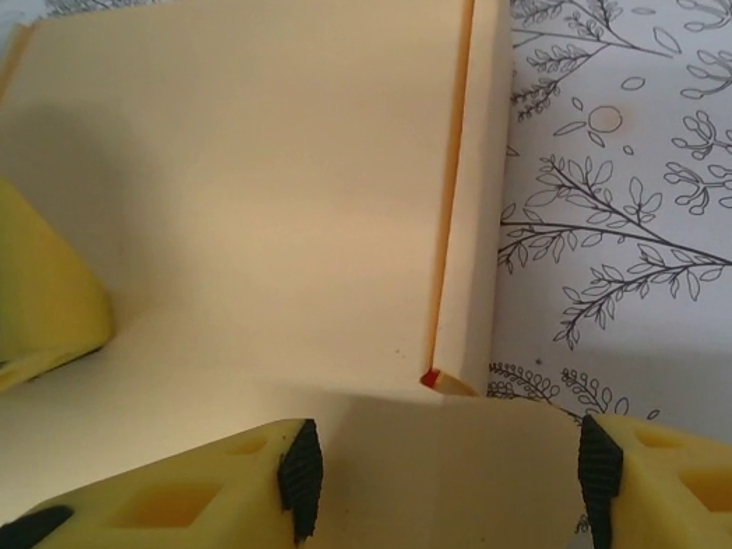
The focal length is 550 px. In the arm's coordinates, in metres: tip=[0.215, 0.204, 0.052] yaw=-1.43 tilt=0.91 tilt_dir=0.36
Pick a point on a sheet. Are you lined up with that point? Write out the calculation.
Sheet: pixel (693, 261)
Spot straight below the gripper: (453, 442)
Offset right in the picture ≈ 0.051 m
Offset up in the picture ≈ 0.042 m
Picture right, in the arm's axes = (cos(yaw), sin(yaw)) = (cos(-1.43), sin(-1.43)) = (0.140, -0.990)
Picture up, in the arm's axes = (-sin(yaw), cos(yaw)) = (0.990, 0.140)
Move = offset right * picture right + offset up * picture up = 0.051 * (0.140, -0.990) + 0.042 * (0.990, 0.140) = (0.049, -0.045) m
Goal = tip + move = (0.215, 0.204) + (0.049, -0.045) = (0.264, 0.159) m
Distance to move = sqrt(0.049^2 + (-0.045)^2) = 0.067 m
Lined up (within 0.02 m)? 0.067 >= 0.02, so no
